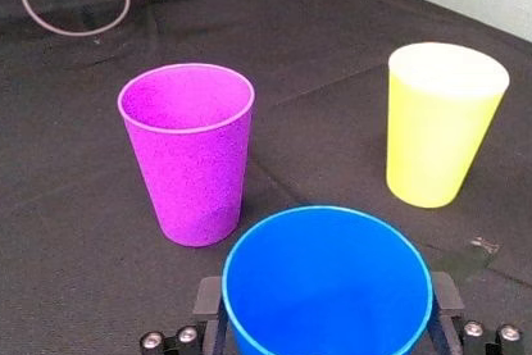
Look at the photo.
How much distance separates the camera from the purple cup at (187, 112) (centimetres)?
27.7 cm, roughly.
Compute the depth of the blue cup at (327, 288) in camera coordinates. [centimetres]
Estimated at 19.7 cm.
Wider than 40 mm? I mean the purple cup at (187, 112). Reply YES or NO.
YES
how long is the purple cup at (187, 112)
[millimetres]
It comes to about 93 mm.
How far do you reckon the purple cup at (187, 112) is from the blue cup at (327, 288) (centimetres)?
Close to 12.9 cm.
